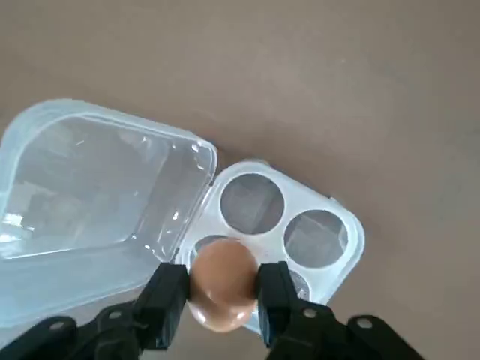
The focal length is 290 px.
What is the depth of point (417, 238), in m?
0.212
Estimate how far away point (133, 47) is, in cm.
19.9
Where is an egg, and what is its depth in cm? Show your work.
Pixel: (221, 290)
Edge pixels: (223, 238), (223, 332)
Apparent size = 332 - 238 = 94 px
Physical size: about 4.4 cm
Distance from the camera = focal length * physical size / apparent size = 290 * 4.4 / 94 = 13.6 cm
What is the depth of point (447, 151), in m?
0.196
